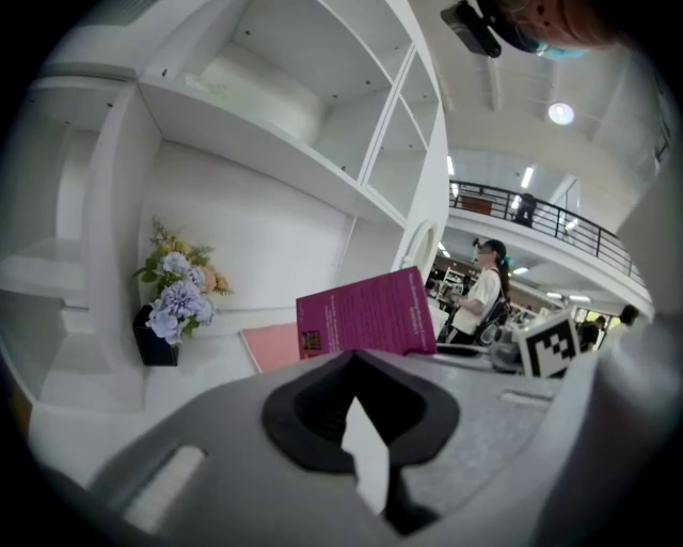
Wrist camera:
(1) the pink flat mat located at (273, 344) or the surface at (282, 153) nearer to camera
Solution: The surface at (282, 153).
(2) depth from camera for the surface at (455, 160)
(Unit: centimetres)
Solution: 315 centimetres.
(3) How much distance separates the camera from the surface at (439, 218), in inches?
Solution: 65 inches.
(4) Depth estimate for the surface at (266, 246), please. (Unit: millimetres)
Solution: 465 millimetres.
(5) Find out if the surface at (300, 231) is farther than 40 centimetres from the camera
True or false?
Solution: True.
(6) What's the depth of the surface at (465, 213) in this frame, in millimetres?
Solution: 2964 millimetres.
